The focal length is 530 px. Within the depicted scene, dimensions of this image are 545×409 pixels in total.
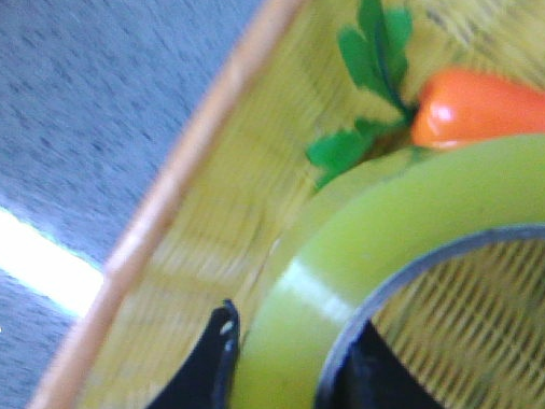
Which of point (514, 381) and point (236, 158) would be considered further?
point (514, 381)

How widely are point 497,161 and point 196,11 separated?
212 mm

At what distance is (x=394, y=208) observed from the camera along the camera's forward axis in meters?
0.09

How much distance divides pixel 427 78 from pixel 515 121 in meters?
0.05

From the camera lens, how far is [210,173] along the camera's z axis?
0.20m

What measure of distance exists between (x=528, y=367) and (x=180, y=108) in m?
0.20

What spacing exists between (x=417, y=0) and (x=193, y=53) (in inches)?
4.26

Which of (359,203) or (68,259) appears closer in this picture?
(359,203)

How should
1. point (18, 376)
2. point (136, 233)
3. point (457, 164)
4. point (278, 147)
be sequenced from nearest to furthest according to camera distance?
1. point (457, 164)
2. point (136, 233)
3. point (278, 147)
4. point (18, 376)

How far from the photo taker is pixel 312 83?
224 millimetres

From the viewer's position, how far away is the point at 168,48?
26.3cm

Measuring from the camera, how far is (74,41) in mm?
264

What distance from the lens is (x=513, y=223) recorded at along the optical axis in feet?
0.29

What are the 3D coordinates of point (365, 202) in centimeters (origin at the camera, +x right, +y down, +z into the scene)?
(1.5, 0.0, 8.8)

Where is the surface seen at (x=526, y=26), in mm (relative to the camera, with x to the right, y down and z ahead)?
(109, -77, 229)

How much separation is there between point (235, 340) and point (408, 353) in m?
0.17

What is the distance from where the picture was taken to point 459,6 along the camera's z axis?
0.782 feet

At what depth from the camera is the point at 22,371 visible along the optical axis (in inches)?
10.02

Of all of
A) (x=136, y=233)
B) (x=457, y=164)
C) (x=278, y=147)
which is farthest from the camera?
(x=278, y=147)

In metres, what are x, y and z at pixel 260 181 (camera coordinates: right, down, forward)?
(-0.005, -0.010, 0.230)

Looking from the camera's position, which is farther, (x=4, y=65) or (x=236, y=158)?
(x=4, y=65)

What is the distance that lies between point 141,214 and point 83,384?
66 millimetres

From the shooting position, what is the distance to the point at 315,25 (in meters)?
0.21
